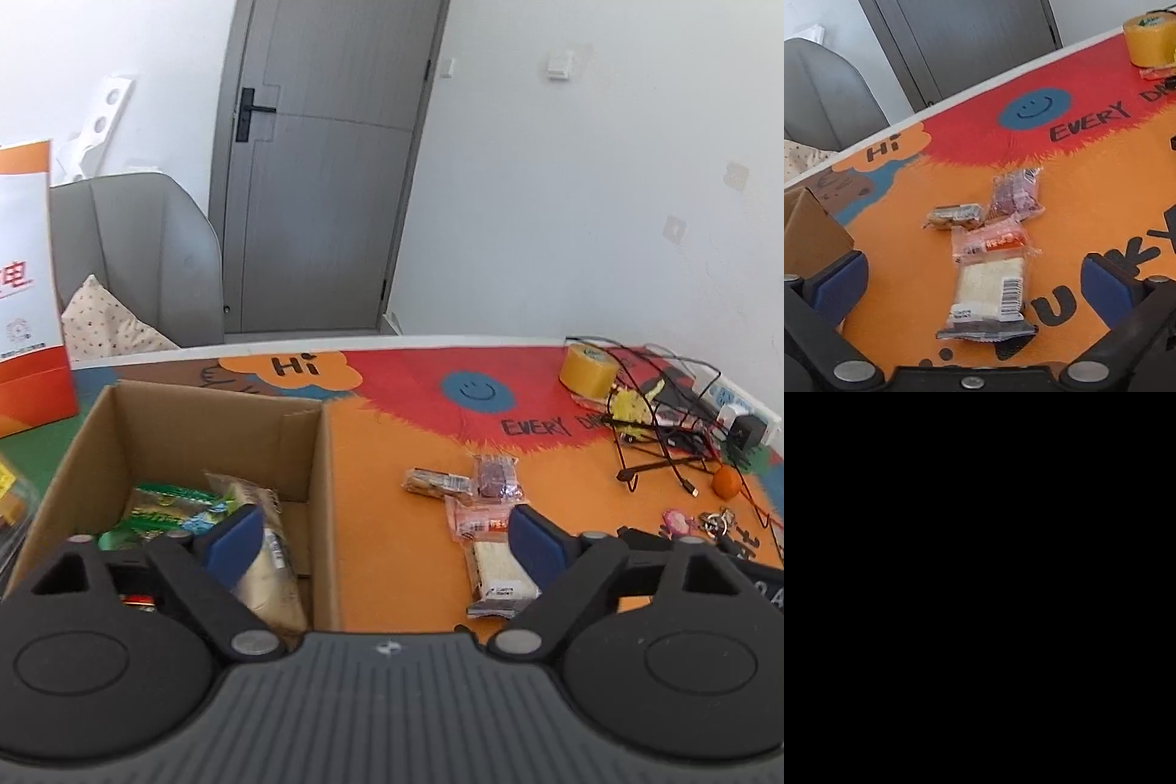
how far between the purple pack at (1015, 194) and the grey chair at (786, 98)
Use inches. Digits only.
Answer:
32.4
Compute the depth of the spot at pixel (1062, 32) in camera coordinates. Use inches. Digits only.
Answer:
75.5
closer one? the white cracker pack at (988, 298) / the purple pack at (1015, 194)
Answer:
white cracker pack
